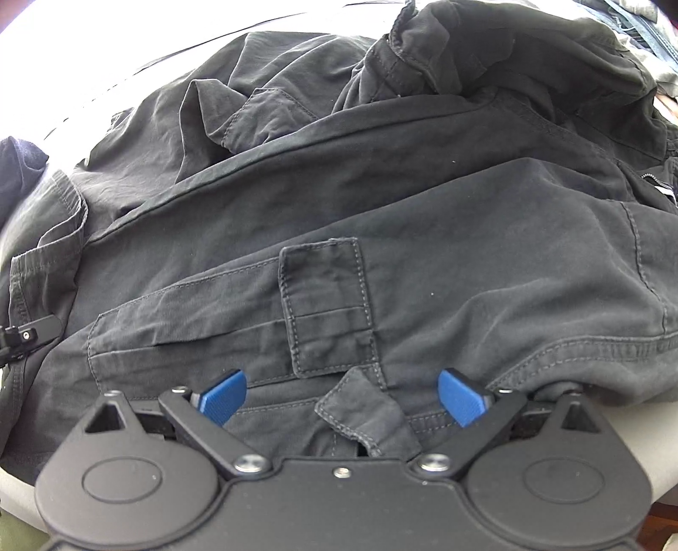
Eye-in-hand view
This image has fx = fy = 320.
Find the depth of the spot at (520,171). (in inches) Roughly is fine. It's roughly 6 in from the lens.
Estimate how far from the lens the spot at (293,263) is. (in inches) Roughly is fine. Somewhere near 6 in.
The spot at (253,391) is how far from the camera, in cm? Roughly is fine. Its depth is about 15 cm.
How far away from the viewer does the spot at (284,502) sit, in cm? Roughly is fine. The camera is 5 cm from the spot at (284,502).
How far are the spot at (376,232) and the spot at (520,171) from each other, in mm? My estimate is 94 mm.
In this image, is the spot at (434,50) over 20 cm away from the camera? no
